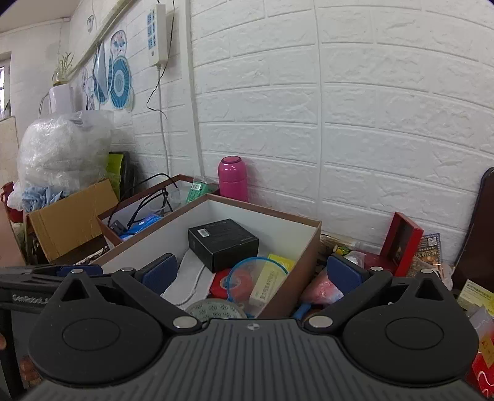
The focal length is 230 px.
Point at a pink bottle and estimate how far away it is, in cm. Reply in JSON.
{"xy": [232, 170], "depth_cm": 48.7}
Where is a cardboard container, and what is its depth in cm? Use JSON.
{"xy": [65, 224], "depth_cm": 53.9}
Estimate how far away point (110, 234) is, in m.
0.422
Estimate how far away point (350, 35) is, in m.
0.294
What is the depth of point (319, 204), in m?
0.465
